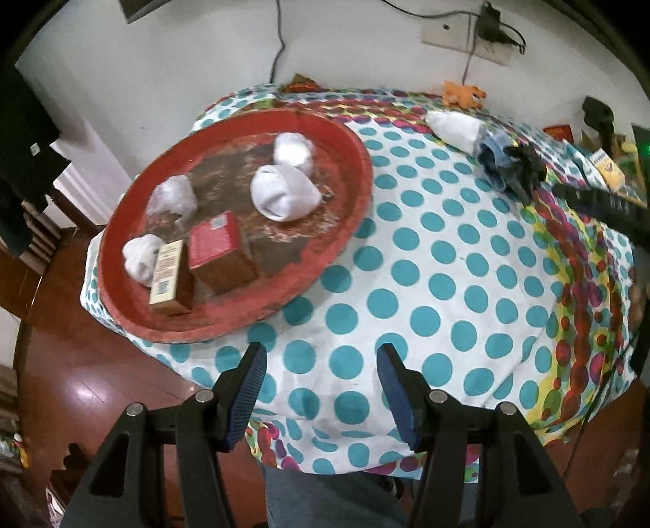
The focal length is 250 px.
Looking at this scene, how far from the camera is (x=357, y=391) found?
0.161 meters

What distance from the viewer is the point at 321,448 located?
0.184 m

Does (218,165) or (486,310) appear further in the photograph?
(218,165)

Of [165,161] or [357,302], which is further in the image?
[165,161]

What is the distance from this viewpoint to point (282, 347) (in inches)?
7.07

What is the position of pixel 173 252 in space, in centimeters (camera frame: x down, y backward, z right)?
(-2.6, -19.7, -13.4)

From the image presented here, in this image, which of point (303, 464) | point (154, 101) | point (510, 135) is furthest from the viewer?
point (154, 101)

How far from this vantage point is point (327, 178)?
254 mm

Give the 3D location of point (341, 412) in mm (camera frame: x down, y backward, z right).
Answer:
(91, -156, 14)

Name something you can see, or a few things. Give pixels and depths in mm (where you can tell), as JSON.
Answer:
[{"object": "red box", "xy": [220, 252], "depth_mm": 170}, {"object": "round red tray", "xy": [361, 162], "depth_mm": 209}, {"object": "dotted tablecloth", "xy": [427, 264], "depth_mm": 198}, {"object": "beige box", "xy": [168, 275], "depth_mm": 185}, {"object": "wall socket", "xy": [467, 36]}]

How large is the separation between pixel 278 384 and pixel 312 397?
0.026 metres

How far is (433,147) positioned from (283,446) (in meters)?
0.402

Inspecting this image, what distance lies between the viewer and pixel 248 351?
0.107 metres

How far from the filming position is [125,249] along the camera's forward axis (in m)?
0.209

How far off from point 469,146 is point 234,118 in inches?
12.91

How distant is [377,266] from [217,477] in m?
0.185

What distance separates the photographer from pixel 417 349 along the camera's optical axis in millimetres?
168

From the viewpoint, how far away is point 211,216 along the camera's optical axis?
25.2 centimetres
